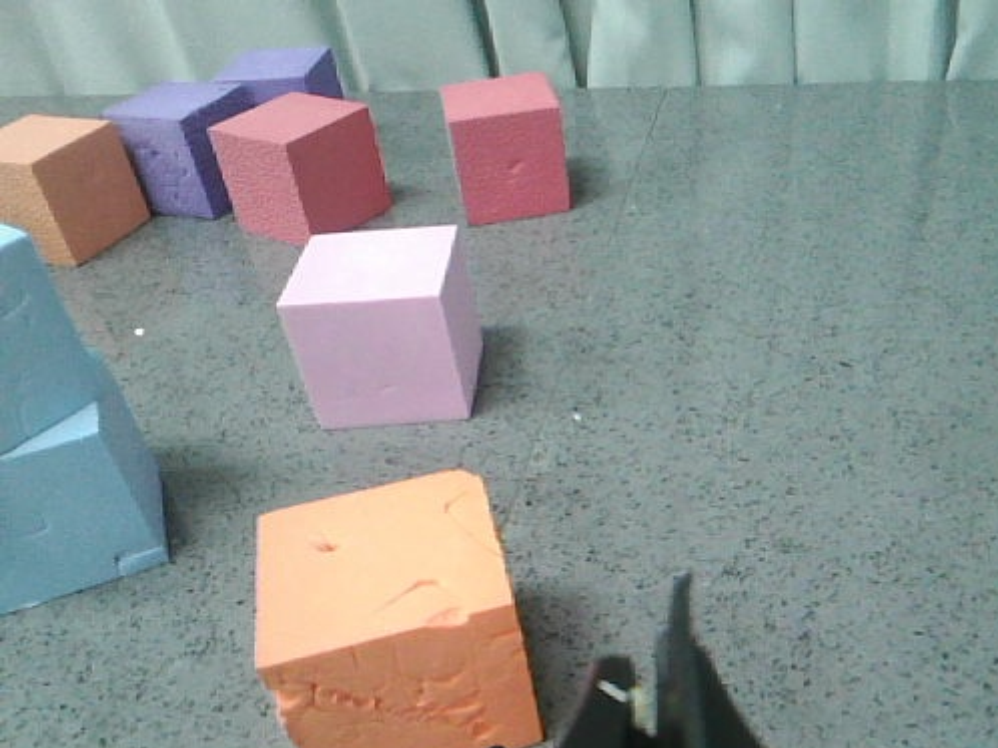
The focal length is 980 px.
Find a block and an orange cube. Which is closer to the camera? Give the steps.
Block: at (389, 650), depth ≈ 24.5 cm
Orange cube: at (69, 181), depth ≈ 53.6 cm
Compare the depths: 24.5 < 53.6
Answer: block
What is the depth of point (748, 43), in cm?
69.6
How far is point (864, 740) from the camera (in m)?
0.279
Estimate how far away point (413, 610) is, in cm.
24.8
